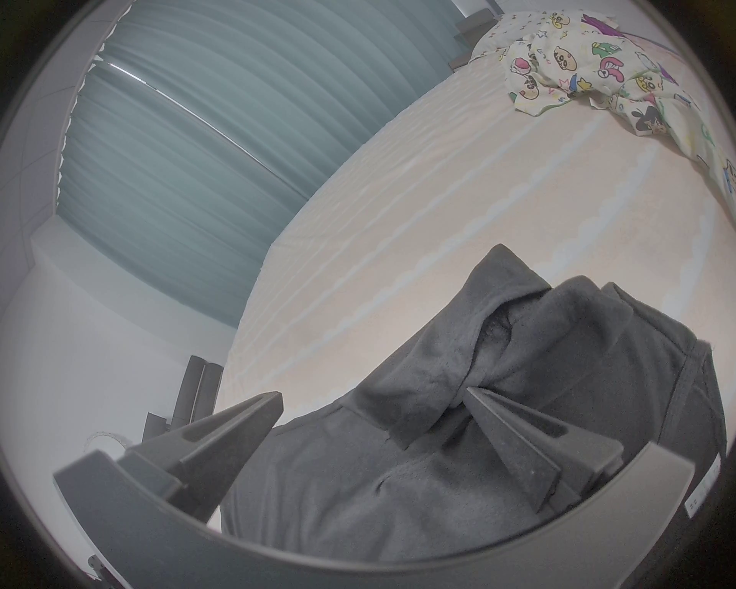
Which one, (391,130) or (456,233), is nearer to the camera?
(456,233)

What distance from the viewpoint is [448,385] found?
0.10m

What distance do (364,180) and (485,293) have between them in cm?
47.0

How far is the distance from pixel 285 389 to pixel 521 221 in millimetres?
329

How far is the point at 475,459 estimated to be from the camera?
7.6 cm

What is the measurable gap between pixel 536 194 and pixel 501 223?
0.05 m

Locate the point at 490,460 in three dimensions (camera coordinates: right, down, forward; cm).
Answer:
(6.1, 8.2, 7.1)

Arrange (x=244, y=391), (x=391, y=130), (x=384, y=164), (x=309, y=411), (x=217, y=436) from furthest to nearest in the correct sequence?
1. (x=391, y=130)
2. (x=384, y=164)
3. (x=244, y=391)
4. (x=309, y=411)
5. (x=217, y=436)

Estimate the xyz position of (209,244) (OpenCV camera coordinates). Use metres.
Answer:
(-1.288, -0.415, 1.325)

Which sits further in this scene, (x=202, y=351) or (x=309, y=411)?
(x=202, y=351)

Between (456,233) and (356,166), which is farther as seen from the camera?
(356,166)

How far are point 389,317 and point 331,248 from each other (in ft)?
0.76

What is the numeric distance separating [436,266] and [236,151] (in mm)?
1463

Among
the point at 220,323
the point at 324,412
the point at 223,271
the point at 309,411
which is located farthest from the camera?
the point at 220,323

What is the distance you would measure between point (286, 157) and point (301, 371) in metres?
1.32

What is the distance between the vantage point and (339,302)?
0.26m

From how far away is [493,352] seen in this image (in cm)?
9.0

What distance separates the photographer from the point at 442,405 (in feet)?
0.32

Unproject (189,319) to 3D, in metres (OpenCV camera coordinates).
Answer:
(-1.825, 0.246, 1.607)

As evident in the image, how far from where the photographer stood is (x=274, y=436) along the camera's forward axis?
198 mm

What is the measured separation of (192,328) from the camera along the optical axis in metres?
1.59

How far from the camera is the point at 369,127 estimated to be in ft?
3.30

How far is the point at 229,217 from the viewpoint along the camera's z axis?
1.23m
